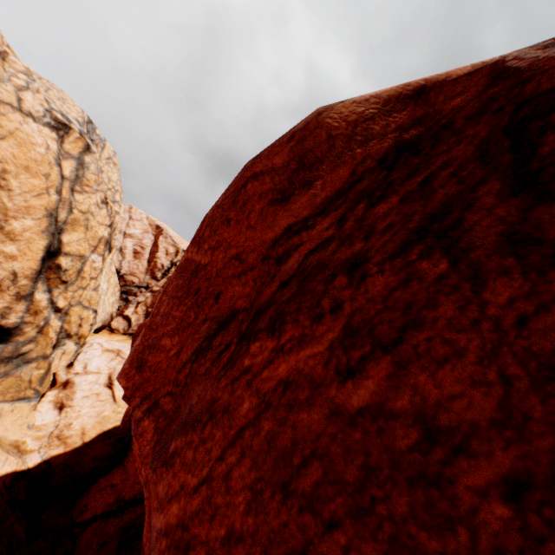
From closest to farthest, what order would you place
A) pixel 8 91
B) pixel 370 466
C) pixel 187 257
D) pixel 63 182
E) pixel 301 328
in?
1. pixel 370 466
2. pixel 301 328
3. pixel 187 257
4. pixel 8 91
5. pixel 63 182

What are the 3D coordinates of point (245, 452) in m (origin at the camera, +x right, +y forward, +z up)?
(-0.24, 2.10, -1.32)

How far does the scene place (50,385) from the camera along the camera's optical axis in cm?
1833

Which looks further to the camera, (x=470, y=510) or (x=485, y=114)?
(x=485, y=114)

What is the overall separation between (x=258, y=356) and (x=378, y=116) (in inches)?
109

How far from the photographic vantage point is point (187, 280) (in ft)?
12.1

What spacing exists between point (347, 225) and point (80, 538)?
21073mm

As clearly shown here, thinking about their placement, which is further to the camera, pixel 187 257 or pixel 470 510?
pixel 187 257

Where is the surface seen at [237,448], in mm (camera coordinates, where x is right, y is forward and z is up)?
(-313, 2156, -1331)

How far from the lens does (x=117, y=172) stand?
2467cm

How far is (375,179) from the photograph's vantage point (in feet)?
8.94

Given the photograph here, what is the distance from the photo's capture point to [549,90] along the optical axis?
7.29 ft

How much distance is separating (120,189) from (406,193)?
92.6 ft

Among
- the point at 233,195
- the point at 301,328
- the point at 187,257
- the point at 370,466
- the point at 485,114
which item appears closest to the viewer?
the point at 370,466

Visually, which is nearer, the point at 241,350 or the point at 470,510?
the point at 470,510

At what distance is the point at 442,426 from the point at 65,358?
24070mm

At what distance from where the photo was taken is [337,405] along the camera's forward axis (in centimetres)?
182

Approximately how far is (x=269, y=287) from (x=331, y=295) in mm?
779

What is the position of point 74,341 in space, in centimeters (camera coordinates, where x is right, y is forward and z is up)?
(-1450, 1978, -454)

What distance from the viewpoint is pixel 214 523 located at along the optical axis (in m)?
2.01

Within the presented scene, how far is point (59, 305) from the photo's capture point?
18.4 metres

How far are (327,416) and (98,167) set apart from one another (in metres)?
23.7

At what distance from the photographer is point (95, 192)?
19.8 metres
